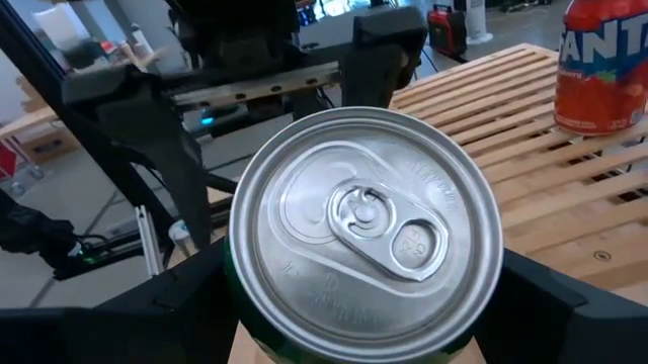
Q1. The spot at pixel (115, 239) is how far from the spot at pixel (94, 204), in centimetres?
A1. about 268.6 cm

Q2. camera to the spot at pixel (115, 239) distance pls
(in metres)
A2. about 0.728 m

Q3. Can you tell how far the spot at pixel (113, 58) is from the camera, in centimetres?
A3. about 256.7 cm

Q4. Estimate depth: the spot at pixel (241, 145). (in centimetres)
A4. about 303.7 cm

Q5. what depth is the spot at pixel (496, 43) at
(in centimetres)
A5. about 313.3 cm

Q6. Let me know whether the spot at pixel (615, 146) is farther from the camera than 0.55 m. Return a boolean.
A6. false

